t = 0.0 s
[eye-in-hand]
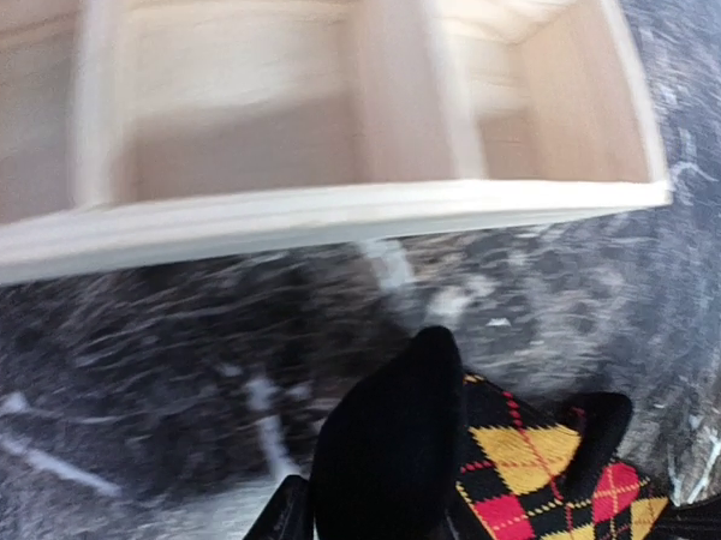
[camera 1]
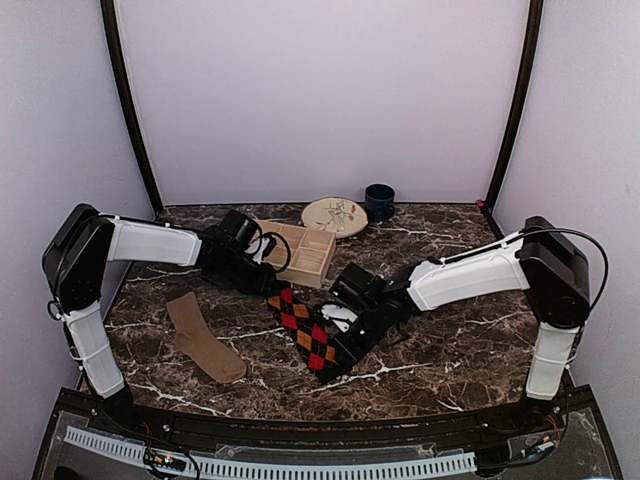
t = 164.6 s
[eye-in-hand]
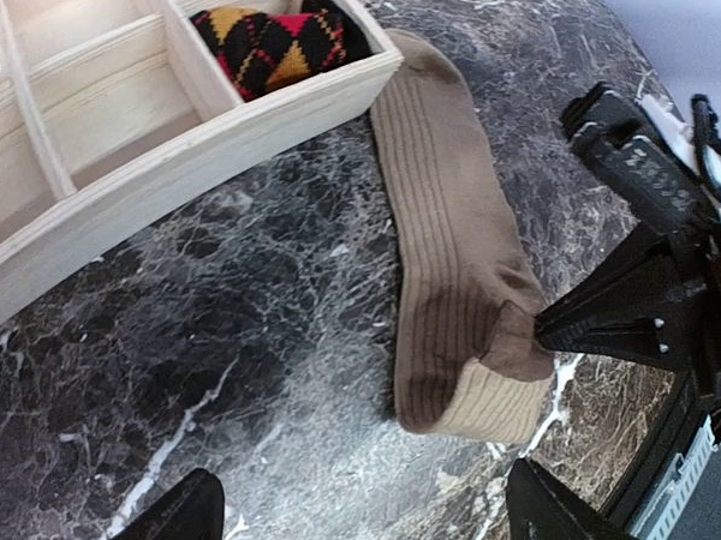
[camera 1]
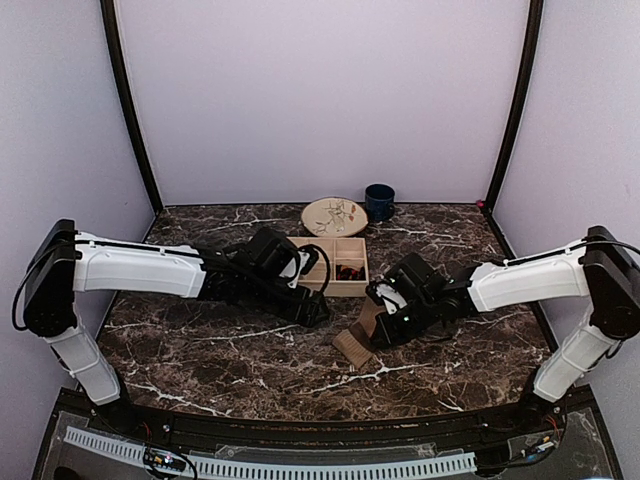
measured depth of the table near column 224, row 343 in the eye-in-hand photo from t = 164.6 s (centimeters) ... 17
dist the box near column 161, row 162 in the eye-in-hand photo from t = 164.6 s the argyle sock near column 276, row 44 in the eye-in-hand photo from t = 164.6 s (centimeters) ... 8
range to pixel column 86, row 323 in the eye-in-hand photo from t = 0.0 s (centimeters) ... 10
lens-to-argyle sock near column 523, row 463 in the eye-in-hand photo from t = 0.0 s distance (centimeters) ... 13
